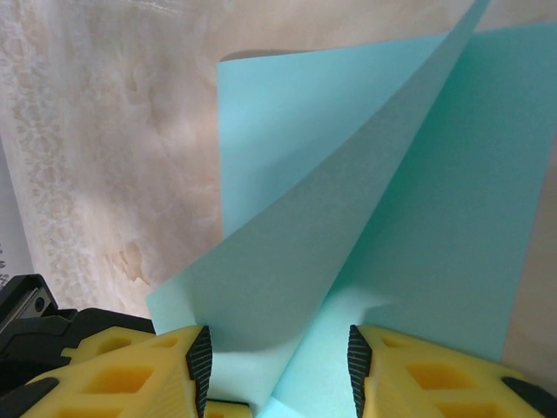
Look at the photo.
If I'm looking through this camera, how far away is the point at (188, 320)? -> 0.095 meters
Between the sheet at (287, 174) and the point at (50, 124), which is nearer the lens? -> the sheet at (287, 174)
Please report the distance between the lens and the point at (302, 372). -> 0.117 meters
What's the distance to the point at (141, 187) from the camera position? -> 0.184 meters
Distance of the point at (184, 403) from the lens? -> 0.074 meters
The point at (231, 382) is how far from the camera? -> 0.112 meters
